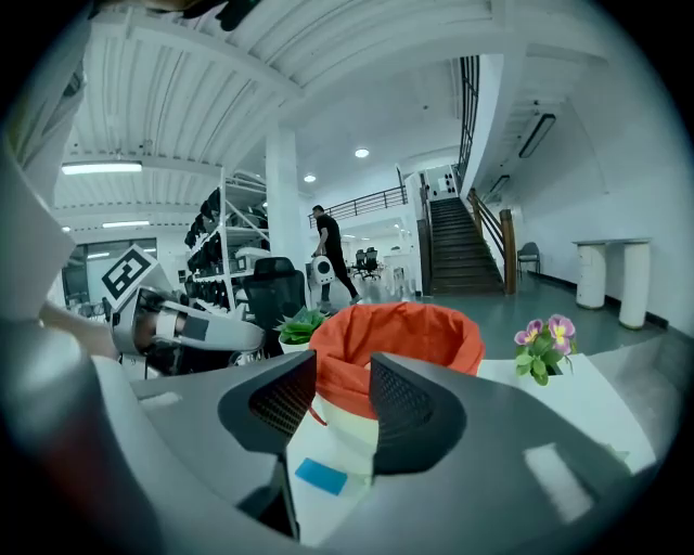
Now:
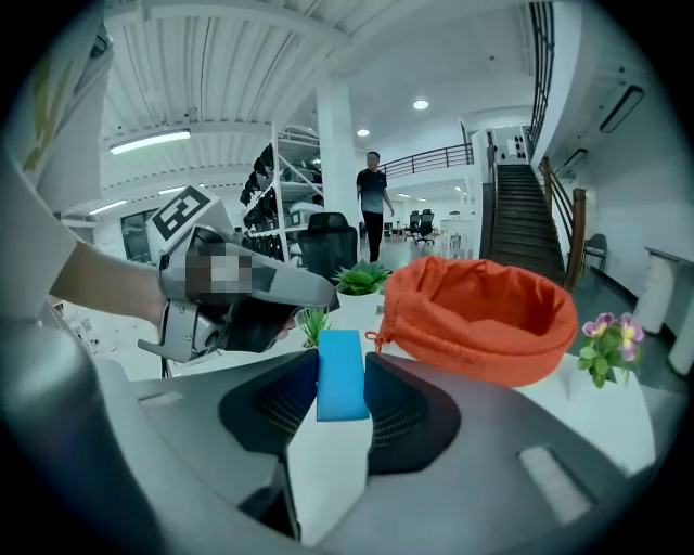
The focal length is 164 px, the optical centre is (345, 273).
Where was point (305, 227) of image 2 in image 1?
[251, 272]
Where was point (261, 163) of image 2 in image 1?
[208, 206]
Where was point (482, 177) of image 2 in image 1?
[416, 214]
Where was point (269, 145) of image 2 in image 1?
[217, 190]
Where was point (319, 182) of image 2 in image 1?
[265, 227]
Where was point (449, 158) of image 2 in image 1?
[387, 200]
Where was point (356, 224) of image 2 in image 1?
[302, 267]
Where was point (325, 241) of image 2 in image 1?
[272, 285]
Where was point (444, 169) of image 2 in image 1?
[383, 210]
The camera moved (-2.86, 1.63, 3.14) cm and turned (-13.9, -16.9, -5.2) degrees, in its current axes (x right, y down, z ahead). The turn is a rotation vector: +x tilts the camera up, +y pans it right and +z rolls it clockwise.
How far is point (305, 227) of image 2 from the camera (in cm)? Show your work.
In image 1: (251, 272)
Lens distortion: too large to triangulate
Depth by eye ~ 144.6 cm
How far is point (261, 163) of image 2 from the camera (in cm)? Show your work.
In image 1: (208, 206)
Lens distortion: too large to triangulate
Depth by eye ~ 125.6 cm
